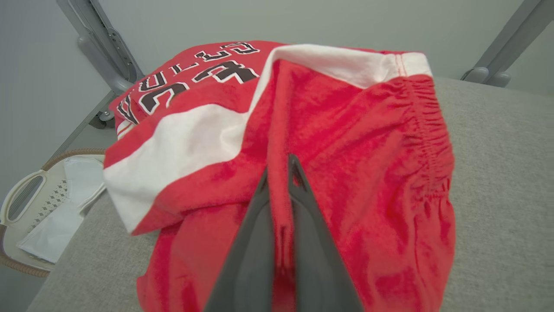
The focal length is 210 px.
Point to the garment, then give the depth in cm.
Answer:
[346,143], 11.1 cm

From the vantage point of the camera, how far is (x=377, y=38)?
47.3 centimetres

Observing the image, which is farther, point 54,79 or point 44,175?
point 54,79

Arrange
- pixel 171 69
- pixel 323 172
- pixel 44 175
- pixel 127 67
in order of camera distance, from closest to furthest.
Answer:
pixel 323 172, pixel 171 69, pixel 44 175, pixel 127 67

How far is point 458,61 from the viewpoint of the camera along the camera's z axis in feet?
1.551

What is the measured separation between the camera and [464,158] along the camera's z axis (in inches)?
6.74

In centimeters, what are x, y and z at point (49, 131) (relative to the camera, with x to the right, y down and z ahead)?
(-59.4, -4.4, 51.4)

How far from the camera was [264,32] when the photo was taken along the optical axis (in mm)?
514

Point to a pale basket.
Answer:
(30, 212)

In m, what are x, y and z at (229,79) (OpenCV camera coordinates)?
(-0.037, -0.053, 0.160)

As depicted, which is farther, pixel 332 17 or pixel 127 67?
pixel 127 67

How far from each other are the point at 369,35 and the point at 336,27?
76 mm

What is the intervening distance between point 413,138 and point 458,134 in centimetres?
12.2

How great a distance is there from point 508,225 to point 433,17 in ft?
1.489

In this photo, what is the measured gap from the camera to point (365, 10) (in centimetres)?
43.5

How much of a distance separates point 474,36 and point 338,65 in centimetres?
52.1

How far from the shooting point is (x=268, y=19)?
48.9 centimetres

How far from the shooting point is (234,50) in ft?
0.703

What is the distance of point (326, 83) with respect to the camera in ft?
0.401
